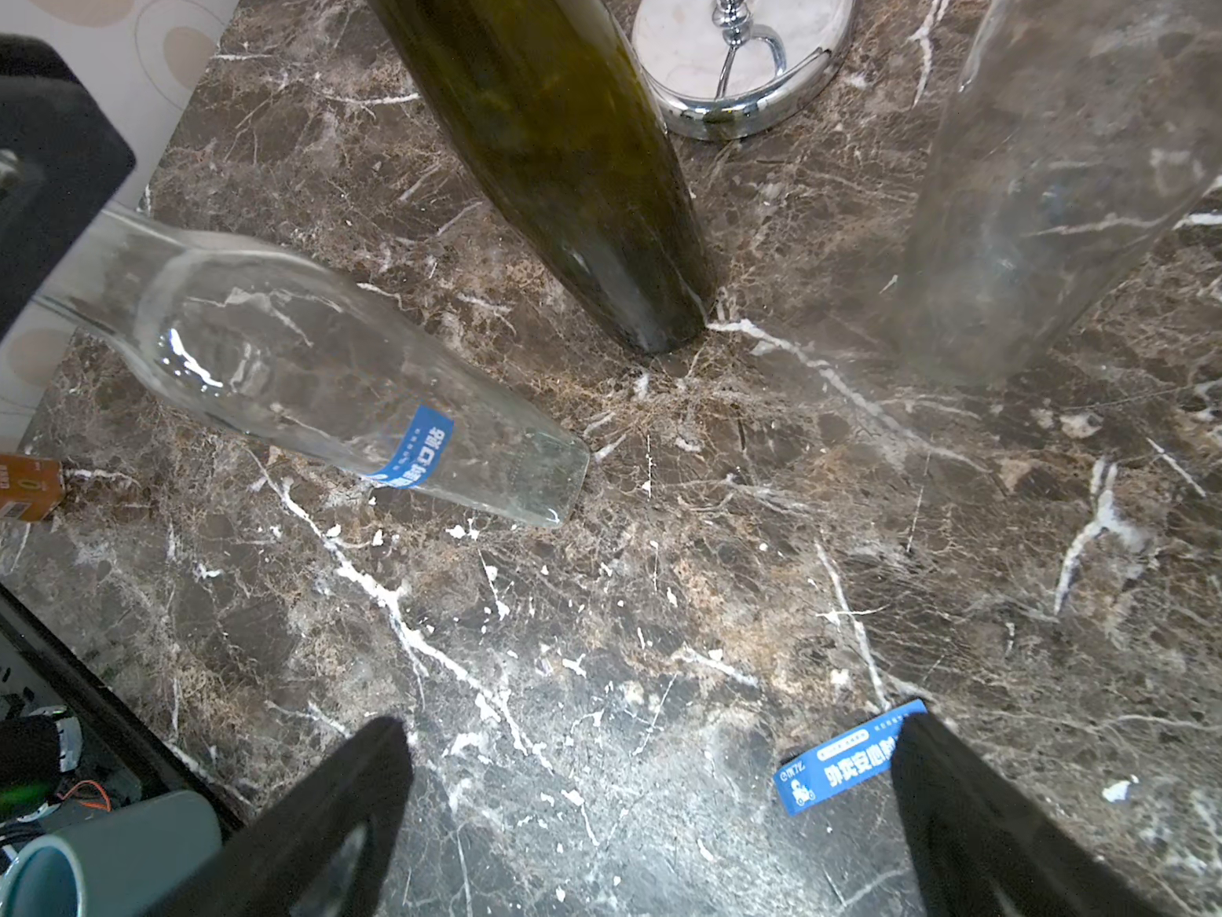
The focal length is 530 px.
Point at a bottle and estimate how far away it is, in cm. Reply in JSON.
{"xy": [514, 50], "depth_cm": 14.7}
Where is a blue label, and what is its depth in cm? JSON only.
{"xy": [430, 430], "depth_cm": 20.2}
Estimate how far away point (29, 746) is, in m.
0.364
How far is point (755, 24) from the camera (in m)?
0.327
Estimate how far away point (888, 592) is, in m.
0.260
